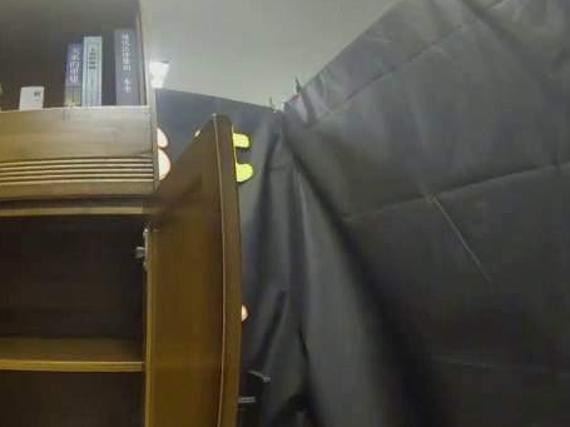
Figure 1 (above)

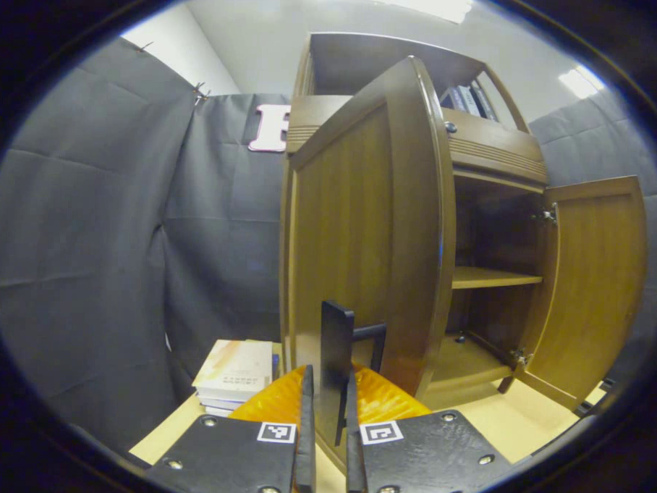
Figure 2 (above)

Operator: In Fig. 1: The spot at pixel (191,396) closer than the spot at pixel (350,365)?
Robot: yes
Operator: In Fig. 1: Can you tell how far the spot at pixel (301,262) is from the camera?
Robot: Somewhere near 123.2 centimeters.
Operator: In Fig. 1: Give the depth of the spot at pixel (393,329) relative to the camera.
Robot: Around 90.6 centimeters.
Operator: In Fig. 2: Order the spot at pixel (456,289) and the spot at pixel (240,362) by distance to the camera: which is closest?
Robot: That's the spot at pixel (240,362).
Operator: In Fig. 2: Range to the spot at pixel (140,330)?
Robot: About 62.6 centimeters from the camera.
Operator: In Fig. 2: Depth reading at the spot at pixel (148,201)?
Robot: Maybe 75.0 centimeters.
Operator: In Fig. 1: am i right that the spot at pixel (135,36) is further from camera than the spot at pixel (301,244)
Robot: no
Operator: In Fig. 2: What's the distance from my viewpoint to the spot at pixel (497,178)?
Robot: It's 37.9 centimeters away.
